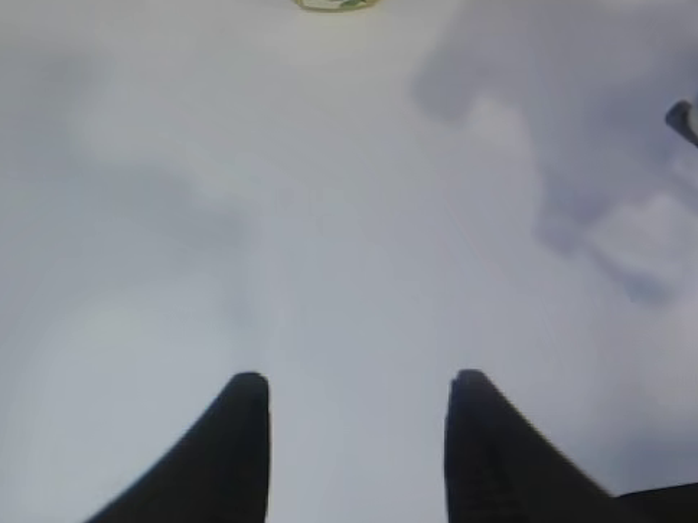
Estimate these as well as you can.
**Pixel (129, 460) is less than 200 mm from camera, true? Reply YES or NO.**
NO

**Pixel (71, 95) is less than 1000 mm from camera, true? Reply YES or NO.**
YES

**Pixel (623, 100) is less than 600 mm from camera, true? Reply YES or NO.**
YES

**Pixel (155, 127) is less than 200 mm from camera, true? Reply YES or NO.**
NO

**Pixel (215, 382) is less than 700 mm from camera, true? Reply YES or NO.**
YES

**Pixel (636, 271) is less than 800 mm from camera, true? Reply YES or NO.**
YES

